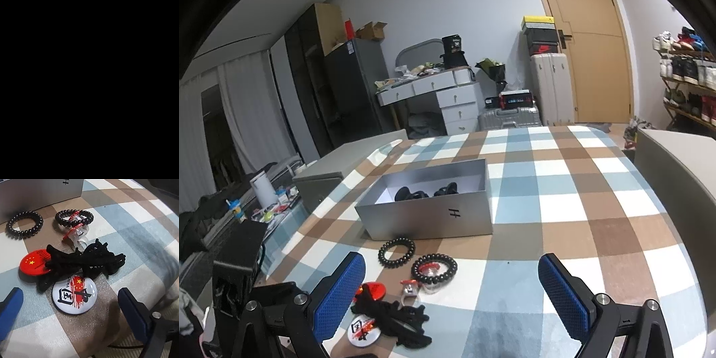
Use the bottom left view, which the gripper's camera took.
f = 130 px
(1) Which one is farther, camera-wise: the grey open box located at <28, 186> or the white badge located at <74, 294>?
Solution: the grey open box
(2) How broad is the white badge located at <74, 294>? Use mm.
Solution: approximately 42 millimeters
